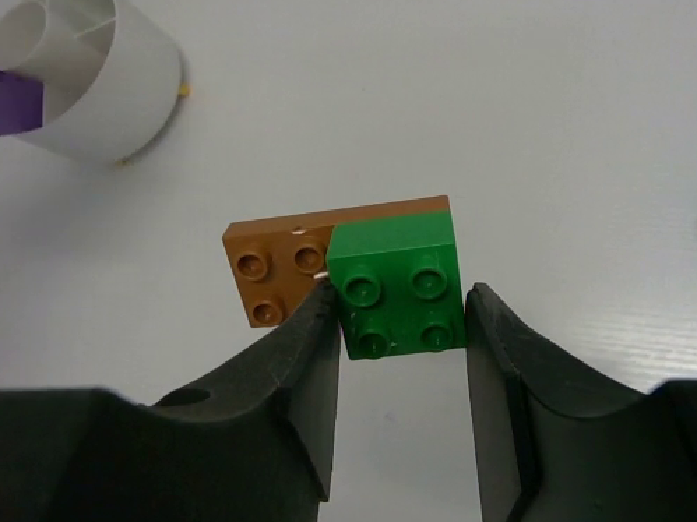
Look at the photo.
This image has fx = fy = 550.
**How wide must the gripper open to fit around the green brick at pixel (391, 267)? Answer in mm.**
29

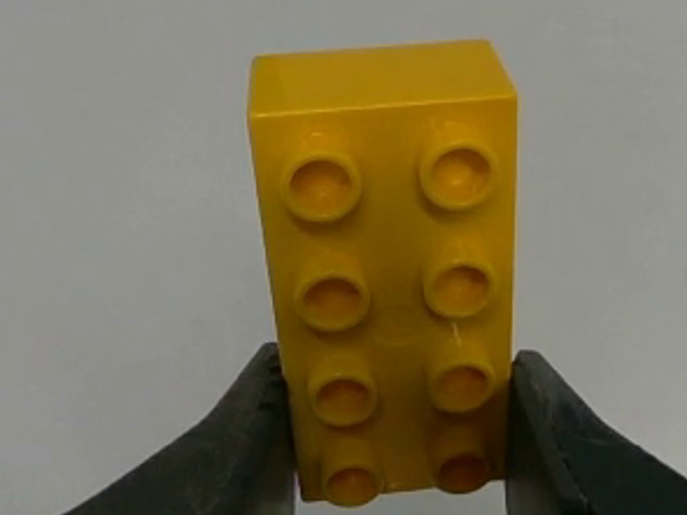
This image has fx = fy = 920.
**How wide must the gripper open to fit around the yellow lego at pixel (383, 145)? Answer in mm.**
30

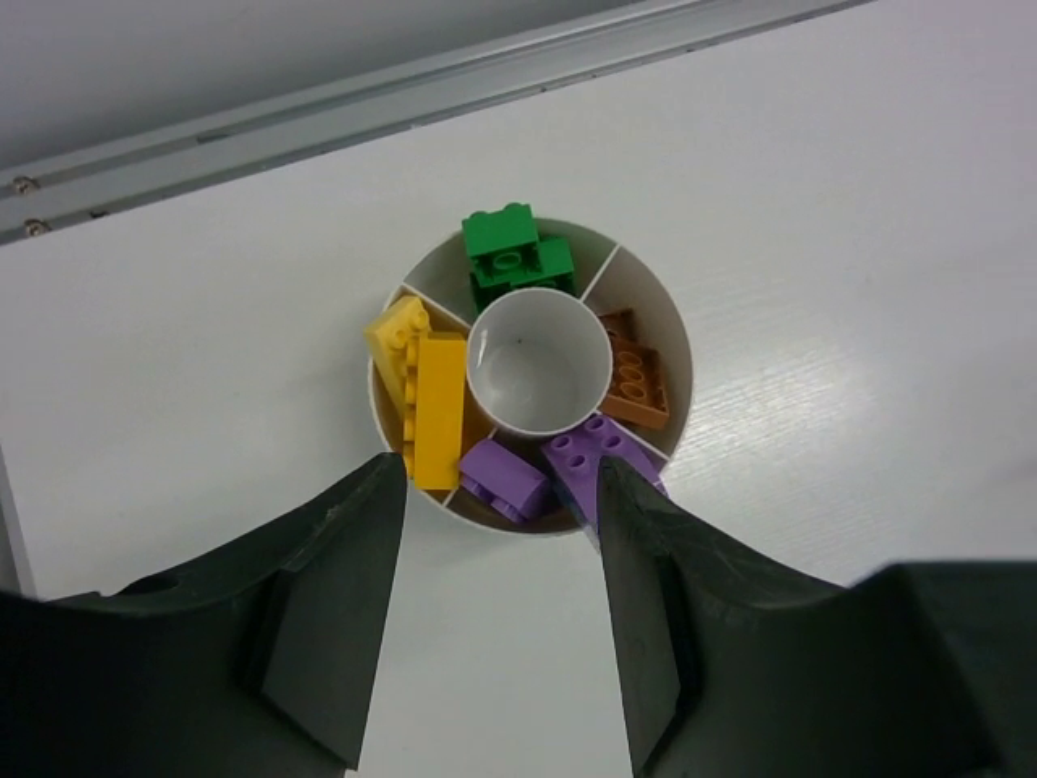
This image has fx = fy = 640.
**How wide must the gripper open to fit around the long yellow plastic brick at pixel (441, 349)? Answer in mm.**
19

